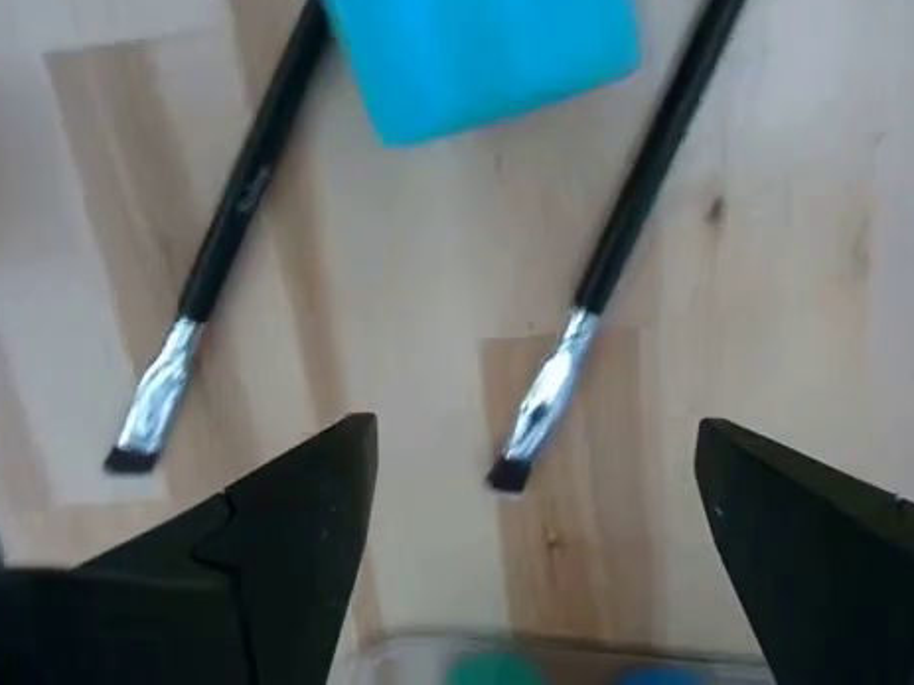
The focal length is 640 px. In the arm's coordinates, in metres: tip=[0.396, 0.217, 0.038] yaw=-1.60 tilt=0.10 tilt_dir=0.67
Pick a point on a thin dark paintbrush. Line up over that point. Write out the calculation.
Thin dark paintbrush: at (545, 401)
Going straight down, the gripper lands at: (534, 357)
Offset right in the picture ≈ 0.002 m
Offset up in the picture ≈ -0.011 m
Picture right, in the arm's axes = (cos(yaw), sin(yaw)) = (cos(-1.60), sin(-1.60)) = (-0.029, -1.000)
Picture up, in the arm's axes = (-sin(yaw), cos(yaw)) = (1.000, -0.029)
Move = offset right × picture right + offset up × picture up = 0.002 × (-0.029, -1.000) + (-0.011) × (1.000, -0.029) = (-0.011, -0.002) m
Target = tip + move = (0.396, 0.217) + (-0.011, -0.002) = (0.385, 0.215) m
Length of the move = √((-0.011)² + (-0.002)²) = 0.011 m
Lined up before moving (within 0.02 m)? 0.011 < 0.02, so yes
